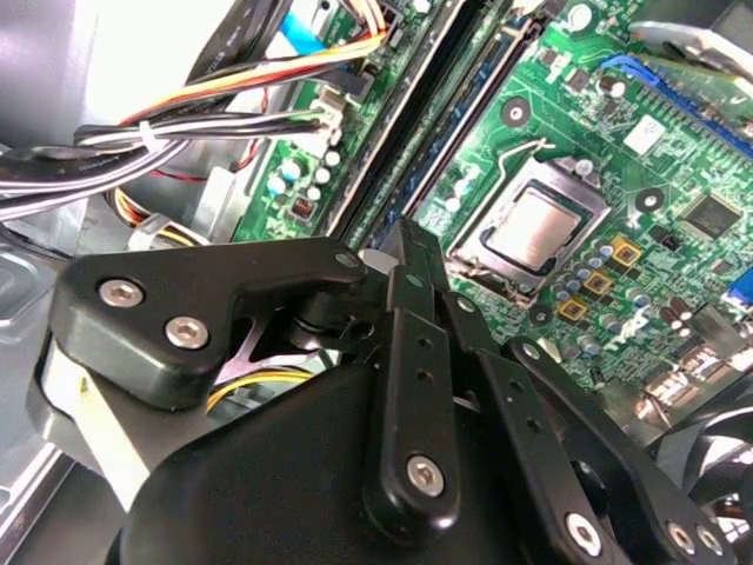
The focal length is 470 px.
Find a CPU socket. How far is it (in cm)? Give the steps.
Position in the image: (539, 214)
Edges: (480, 283), (574, 174)
Size in pixels = √((574 - 480)² + (283 - 174)²) = 144 px
True size ≈ 6.5 cm
Distance = focal length · true size / size in pixels = 470 · 6.5 / 144 = 21.2 cm
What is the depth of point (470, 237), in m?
0.216
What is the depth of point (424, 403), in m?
0.078
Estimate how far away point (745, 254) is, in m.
0.219
